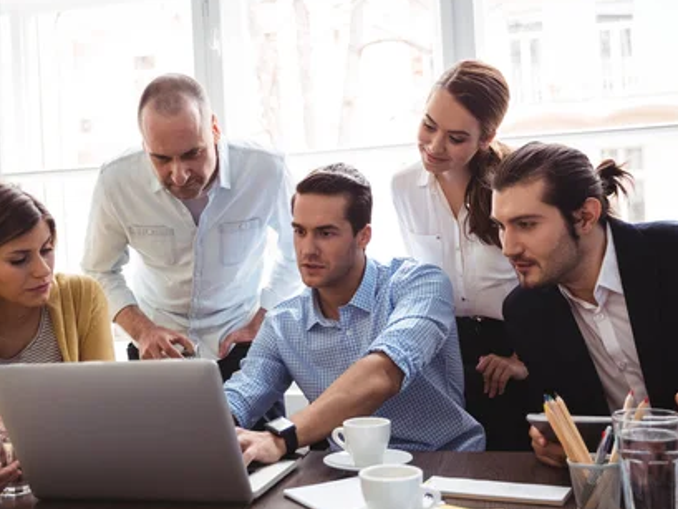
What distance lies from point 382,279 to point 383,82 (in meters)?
1.33

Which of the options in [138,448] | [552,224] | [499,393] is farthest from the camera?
[499,393]

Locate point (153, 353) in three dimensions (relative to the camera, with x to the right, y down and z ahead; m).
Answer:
(-0.49, 0.26, 2.25)

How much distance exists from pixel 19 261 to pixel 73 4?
190 cm

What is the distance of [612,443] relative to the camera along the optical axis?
49.7 inches

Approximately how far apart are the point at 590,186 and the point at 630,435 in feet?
2.61

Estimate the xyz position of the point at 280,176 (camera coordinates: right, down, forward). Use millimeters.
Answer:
(-181, -242, 2660)

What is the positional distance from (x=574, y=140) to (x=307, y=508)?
83.6 inches

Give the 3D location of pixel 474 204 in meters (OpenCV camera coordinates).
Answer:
(0.36, -0.13, 2.29)

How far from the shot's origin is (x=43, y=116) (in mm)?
3515

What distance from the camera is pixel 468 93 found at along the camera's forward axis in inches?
87.5

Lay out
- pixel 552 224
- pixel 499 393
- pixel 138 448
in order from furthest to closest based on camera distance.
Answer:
pixel 499 393, pixel 552 224, pixel 138 448

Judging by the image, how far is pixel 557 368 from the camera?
1741 mm

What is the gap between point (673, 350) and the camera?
168 cm

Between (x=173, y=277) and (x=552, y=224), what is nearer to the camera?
(x=552, y=224)

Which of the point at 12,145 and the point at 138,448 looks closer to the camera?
the point at 138,448

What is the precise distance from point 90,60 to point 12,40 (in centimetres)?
35

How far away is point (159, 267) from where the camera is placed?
2659mm

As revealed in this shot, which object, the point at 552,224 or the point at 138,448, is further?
the point at 552,224

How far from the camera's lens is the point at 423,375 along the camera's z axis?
75.7 inches

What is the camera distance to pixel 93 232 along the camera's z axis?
2.66 meters

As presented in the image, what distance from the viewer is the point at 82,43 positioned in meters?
3.47

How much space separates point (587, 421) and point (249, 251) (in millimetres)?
1524
